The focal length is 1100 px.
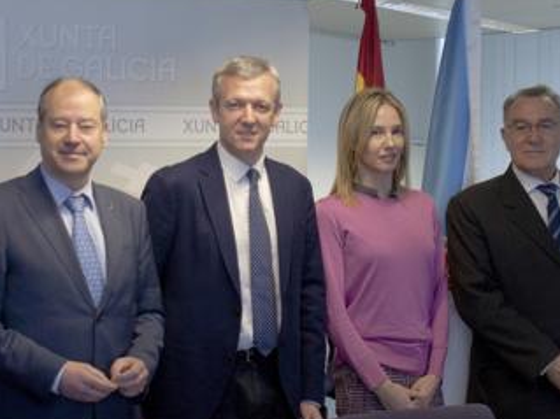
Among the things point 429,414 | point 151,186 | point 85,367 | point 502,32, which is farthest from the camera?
point 502,32

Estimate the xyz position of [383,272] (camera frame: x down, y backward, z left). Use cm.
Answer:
(18, -309, -29)

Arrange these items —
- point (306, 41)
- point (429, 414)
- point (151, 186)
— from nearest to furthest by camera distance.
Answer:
point (429, 414) → point (151, 186) → point (306, 41)

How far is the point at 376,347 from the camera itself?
122 inches

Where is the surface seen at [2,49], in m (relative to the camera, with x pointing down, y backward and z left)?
(-0.48, -3.27, 0.83)

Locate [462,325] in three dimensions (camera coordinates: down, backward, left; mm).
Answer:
(373, -3604, -584)

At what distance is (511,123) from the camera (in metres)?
3.41

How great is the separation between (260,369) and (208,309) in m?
0.21

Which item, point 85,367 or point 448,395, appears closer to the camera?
point 85,367

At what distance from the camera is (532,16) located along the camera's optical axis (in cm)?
748

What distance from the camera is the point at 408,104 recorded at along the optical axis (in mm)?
9140

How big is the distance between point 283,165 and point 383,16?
4.44m

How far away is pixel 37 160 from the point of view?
3.30 meters

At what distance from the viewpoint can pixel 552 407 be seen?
3.21 m

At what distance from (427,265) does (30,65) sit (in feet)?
4.33

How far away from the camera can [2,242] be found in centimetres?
257

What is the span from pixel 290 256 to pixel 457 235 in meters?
0.62

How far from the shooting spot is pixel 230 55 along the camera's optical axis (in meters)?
3.55

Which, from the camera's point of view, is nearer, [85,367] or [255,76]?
[85,367]

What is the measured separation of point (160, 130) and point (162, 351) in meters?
0.89

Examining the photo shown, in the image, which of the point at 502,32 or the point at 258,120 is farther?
the point at 502,32

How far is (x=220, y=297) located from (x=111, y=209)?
0.37 meters

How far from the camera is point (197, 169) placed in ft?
9.78
